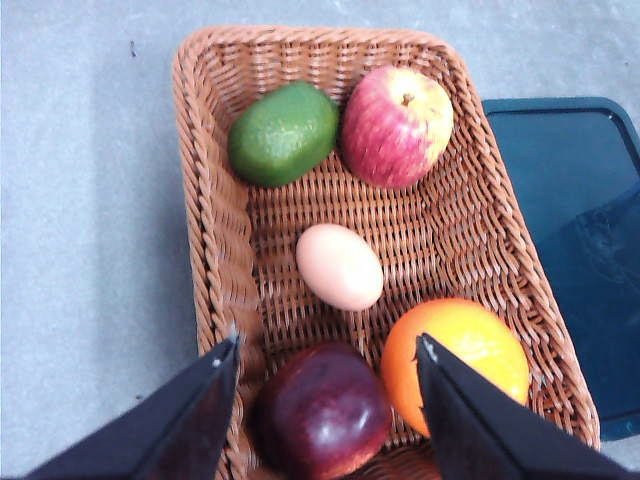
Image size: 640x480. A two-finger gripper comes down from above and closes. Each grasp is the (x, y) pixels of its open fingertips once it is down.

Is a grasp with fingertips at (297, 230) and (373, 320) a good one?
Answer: Yes

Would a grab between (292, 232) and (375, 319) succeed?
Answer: Yes

